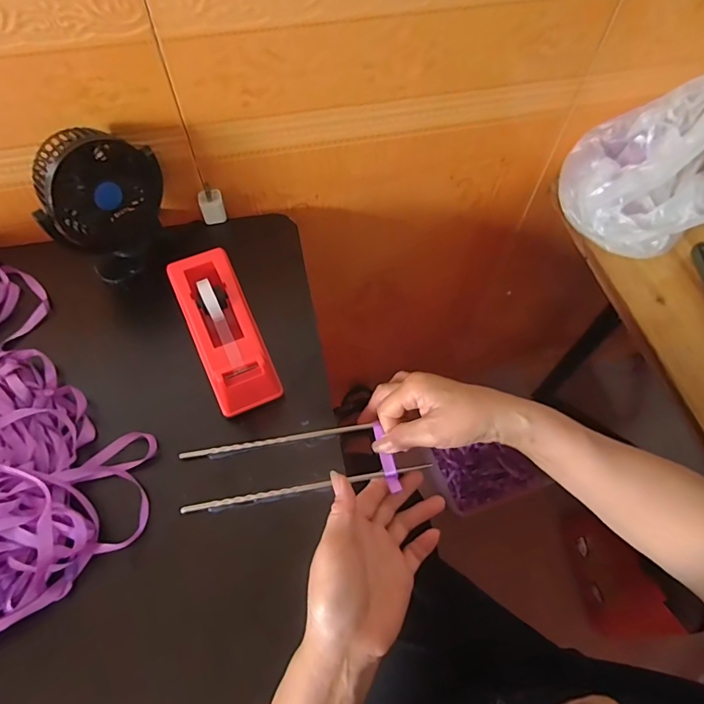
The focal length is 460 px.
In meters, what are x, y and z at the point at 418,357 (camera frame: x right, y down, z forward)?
(0.143, 0.015, 1.010)

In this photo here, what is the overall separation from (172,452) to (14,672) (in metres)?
0.223

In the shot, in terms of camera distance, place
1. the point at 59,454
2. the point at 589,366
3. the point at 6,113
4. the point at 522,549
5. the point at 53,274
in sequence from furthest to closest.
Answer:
the point at 589,366
the point at 522,549
the point at 53,274
the point at 6,113
the point at 59,454

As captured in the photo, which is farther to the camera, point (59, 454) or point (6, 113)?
point (6, 113)

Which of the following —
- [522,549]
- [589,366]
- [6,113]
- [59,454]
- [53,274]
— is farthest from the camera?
[589,366]

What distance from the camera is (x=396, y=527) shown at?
1.300ft

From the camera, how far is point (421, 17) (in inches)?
18.19

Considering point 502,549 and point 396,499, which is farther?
point 502,549

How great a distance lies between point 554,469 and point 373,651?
0.668 feet

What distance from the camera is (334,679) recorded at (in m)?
0.304

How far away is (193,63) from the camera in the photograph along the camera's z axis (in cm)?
44.4

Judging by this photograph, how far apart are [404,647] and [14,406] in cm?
43.8

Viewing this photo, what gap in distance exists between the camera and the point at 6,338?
48.0 cm

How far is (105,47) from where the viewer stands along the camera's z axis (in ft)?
1.364

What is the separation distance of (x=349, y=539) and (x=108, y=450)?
24.0cm

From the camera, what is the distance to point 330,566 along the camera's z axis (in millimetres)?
322

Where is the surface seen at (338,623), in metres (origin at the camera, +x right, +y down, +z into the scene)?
(-0.009, 0.186, 0.308)

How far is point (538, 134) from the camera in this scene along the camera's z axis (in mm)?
613

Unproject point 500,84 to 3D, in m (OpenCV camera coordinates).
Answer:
(0.169, -0.303, 0.548)

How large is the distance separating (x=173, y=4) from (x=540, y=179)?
1.615ft

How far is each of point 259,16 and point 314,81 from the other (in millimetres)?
78

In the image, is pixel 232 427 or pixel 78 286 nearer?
pixel 232 427

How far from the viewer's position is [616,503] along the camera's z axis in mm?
372
